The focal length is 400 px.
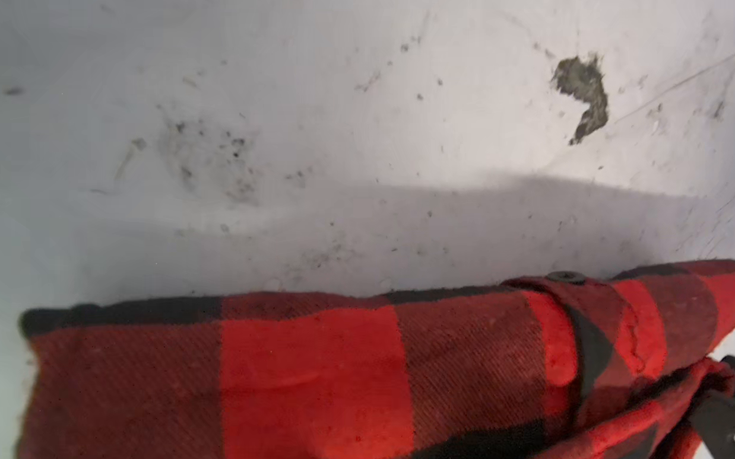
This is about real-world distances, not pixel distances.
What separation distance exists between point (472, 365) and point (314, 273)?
0.166 ft

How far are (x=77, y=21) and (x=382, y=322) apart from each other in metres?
0.082

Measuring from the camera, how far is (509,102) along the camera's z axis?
12.5cm

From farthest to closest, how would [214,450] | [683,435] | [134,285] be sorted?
1. [683,435]
2. [134,285]
3. [214,450]

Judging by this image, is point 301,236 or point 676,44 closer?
point 301,236

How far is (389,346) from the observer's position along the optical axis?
9.4 centimetres

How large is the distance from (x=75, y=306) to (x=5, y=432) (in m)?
0.032

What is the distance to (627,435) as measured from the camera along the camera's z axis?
0.108m

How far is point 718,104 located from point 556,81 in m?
0.100

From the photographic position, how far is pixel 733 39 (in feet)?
0.503

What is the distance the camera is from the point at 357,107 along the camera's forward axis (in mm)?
111

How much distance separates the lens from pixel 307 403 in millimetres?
87

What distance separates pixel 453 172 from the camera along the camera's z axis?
0.125 meters

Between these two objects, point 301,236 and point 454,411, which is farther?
point 301,236

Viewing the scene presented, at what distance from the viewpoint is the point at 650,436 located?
117 mm

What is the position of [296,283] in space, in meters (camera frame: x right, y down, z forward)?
(-0.019, 0.015, 0.118)

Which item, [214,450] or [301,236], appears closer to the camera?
[214,450]

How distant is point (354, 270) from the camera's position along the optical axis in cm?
12.2

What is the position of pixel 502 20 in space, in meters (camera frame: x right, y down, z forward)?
(0.040, -0.057, 0.118)

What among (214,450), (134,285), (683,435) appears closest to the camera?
(214,450)

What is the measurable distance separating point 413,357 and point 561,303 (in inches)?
1.89

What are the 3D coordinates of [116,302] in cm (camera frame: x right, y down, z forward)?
(-5.7, 1.7, 10.4)
